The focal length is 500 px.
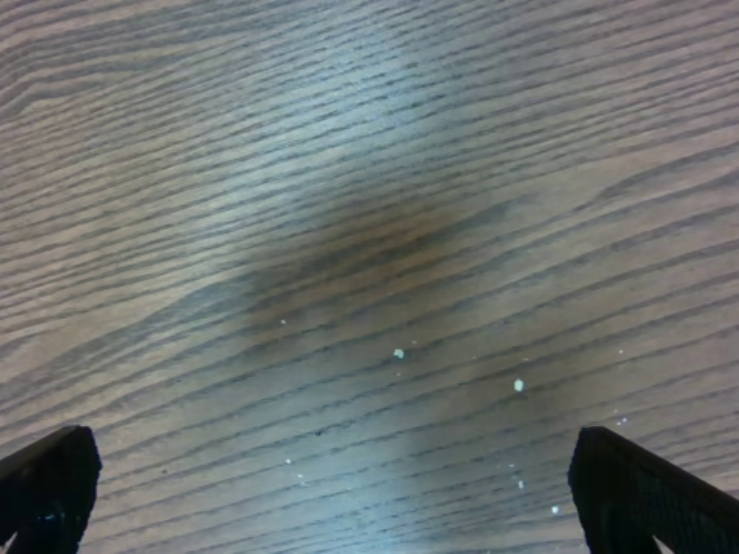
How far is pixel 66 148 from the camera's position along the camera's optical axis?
6.78 inches

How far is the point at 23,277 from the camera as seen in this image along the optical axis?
18.1cm

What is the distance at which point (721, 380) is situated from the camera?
18.8 centimetres

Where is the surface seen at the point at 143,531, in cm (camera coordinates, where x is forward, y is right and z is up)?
(20.0, -9.4, -10.6)

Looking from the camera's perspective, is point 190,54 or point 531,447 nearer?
point 190,54

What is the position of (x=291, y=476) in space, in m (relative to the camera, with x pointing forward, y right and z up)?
(0.195, -0.031, -0.079)

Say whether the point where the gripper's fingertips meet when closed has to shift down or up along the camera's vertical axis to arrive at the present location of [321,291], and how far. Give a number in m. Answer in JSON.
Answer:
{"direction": "up", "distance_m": 0.029}

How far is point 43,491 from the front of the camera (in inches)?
3.00

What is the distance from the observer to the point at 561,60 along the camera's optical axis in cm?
16.9

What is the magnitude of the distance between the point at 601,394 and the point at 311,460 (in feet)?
0.363

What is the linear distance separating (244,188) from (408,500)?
0.443 ft

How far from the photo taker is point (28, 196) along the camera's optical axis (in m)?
0.175

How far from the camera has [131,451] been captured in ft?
0.634

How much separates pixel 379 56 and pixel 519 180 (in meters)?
0.064

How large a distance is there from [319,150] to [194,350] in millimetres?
88

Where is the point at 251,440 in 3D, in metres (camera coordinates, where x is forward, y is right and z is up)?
(0.192, -0.046, -0.064)

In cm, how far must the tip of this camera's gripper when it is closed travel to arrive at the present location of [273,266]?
9.8

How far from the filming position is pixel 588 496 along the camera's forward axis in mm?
92

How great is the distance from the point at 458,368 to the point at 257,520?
102 millimetres

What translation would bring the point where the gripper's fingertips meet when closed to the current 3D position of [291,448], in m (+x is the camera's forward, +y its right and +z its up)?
(0.098, -0.022, -0.032)

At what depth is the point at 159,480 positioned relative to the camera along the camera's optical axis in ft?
0.641

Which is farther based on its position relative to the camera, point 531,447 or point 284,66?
point 531,447

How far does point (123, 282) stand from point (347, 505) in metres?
0.123

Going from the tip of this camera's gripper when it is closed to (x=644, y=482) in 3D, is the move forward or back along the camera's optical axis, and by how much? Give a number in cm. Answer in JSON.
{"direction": "back", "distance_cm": 1.8}
